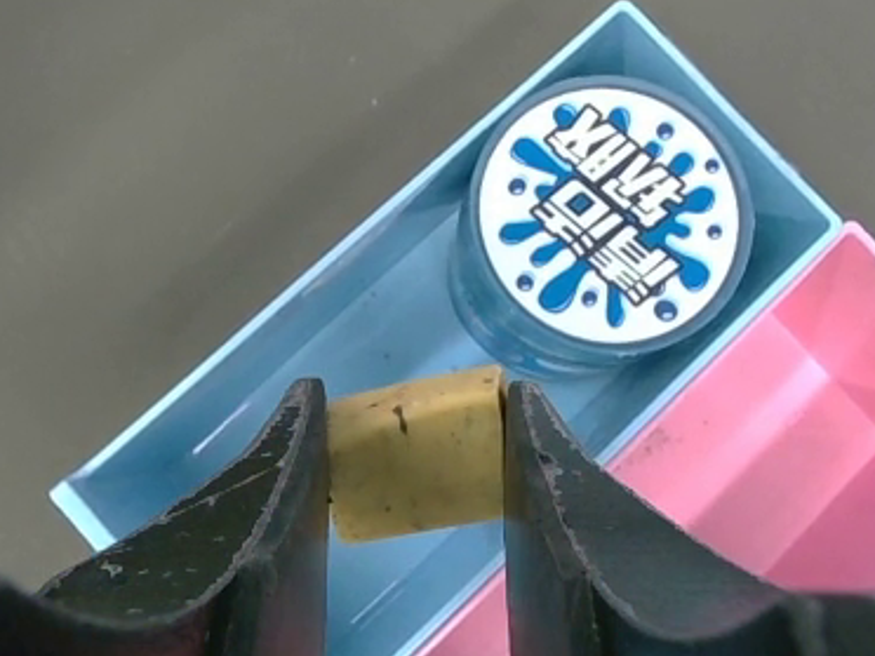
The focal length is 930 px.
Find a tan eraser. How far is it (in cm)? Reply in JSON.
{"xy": [415, 459], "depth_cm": 14.1}
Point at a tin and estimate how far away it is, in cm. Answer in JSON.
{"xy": [610, 217], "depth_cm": 20.5}
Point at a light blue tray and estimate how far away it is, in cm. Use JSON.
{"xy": [368, 318], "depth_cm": 26.7}
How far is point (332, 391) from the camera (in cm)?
26.3
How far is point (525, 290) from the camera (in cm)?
20.0
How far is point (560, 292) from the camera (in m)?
0.201
